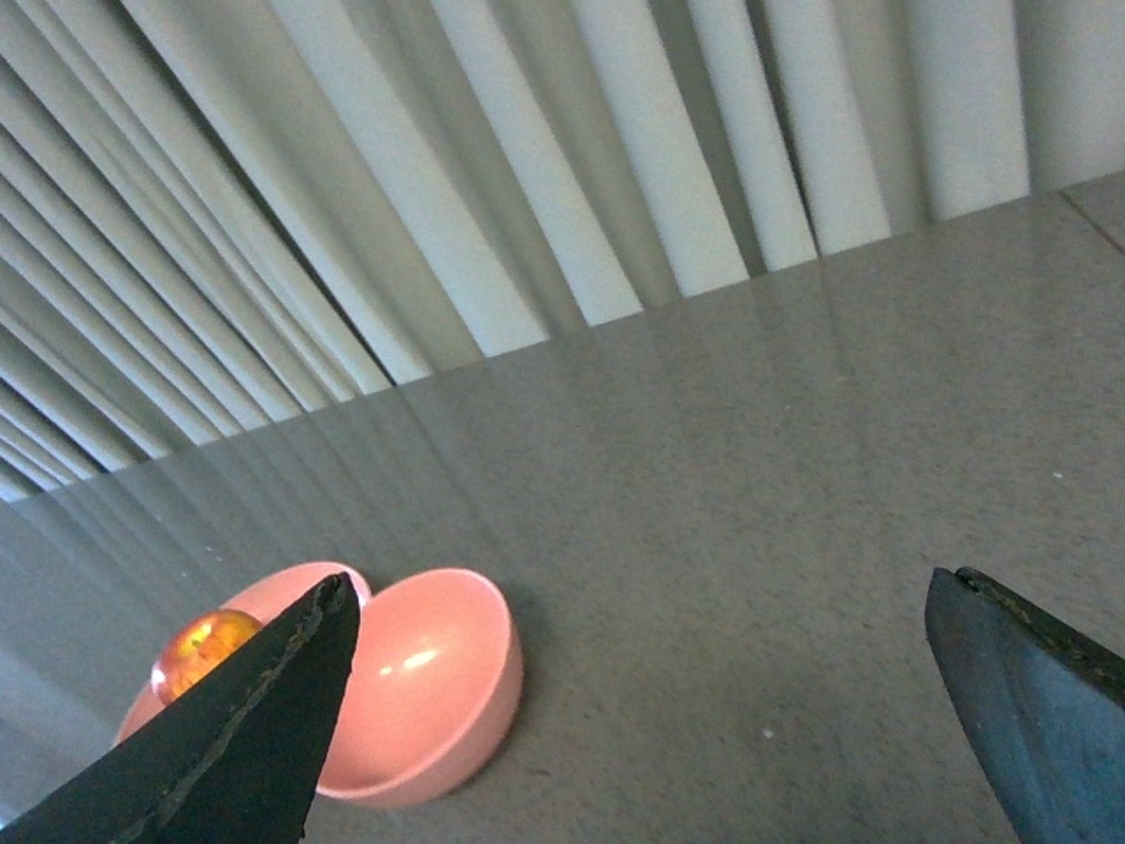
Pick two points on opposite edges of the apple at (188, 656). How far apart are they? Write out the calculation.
Actual span ≈ 7.2 cm
Edge pixels: (152, 687), (241, 612)
Span in pixels = sqrt((241 - 152)^2 + (687 - 612)^2) = 116 px
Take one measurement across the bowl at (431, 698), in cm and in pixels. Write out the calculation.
Actual span ≈ 12.4 cm
Edge pixels: (402, 806), (462, 569)
Span in pixels = sqrt((462 - 402)^2 + (806 - 569)^2) = 244 px
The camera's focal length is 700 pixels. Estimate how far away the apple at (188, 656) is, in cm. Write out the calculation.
Distance = focal length * actual span / span in pixels = 700 * 7.2 / 116 = 43.4 cm
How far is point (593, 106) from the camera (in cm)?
57.5
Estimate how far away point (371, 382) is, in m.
0.791
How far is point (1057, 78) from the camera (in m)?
0.518
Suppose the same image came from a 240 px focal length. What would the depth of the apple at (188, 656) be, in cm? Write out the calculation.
Distance = focal length * actual span / span in pixels = 240 * 7.2 / 116 = 14.9 cm
